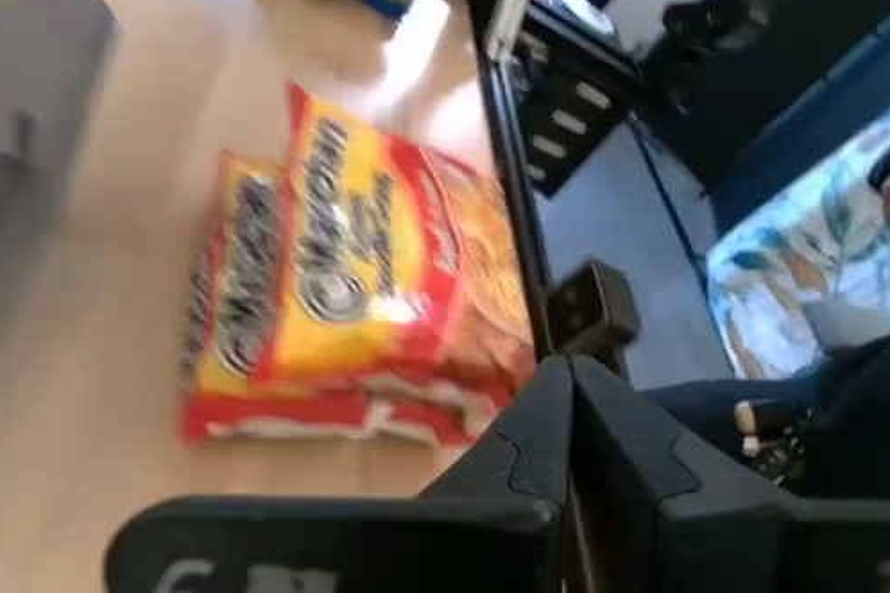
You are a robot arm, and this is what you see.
The fingertips would draw even with the red Maruchan noodle packet at (403, 317) after a forward move of 3.6 in.
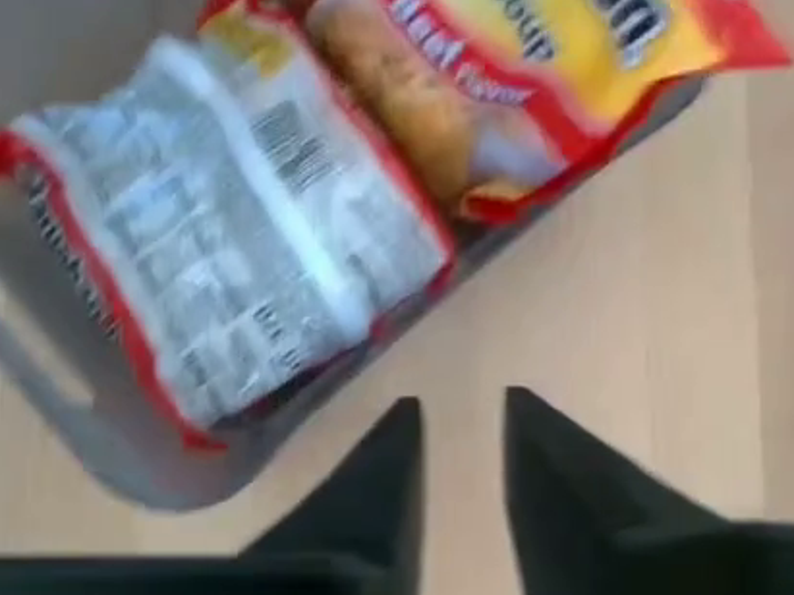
The fingertips would draw even with the red Maruchan noodle packet at (234, 217) after a forward move of 3.6 in.
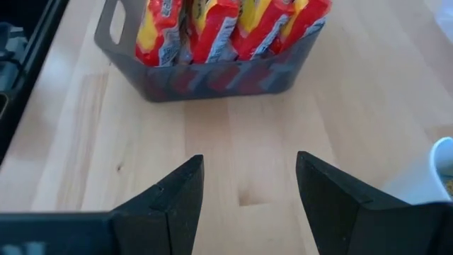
The fingertips would draw even with the packet at (158, 42) after a forward move of 4.0 in.
